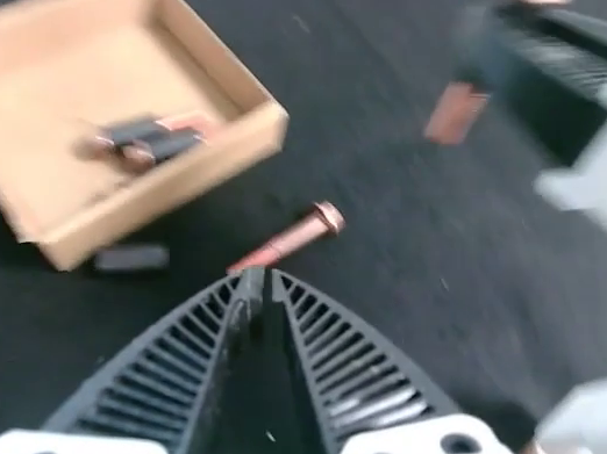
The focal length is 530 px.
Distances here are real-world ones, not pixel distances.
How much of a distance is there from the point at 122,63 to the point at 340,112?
0.16 meters

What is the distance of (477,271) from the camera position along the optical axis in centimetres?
34.2

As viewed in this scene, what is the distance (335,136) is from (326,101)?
0.03 metres

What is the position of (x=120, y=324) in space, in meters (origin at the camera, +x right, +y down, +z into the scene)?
(-0.102, 0.054, 0.297)

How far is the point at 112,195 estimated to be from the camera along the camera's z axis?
0.33m

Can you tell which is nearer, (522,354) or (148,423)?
(148,423)

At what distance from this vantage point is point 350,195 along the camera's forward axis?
36.0 cm

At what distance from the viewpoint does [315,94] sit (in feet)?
1.32

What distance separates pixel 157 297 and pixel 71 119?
141mm

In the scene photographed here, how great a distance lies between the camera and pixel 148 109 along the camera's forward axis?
366 mm

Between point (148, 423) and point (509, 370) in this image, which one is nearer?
point (148, 423)

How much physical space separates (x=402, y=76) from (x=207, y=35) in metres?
0.16

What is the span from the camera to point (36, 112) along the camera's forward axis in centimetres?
35.1

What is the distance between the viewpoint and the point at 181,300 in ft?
1.01

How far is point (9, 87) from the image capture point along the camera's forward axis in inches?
14.11

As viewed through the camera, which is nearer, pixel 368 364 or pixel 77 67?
pixel 368 364

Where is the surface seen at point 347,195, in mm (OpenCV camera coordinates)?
(30, -22, 360)

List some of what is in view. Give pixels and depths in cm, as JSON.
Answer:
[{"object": "bare sleeve", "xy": [131, 258], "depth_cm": 31.2}, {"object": "loose bolt", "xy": [291, 236], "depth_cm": 33.4}]
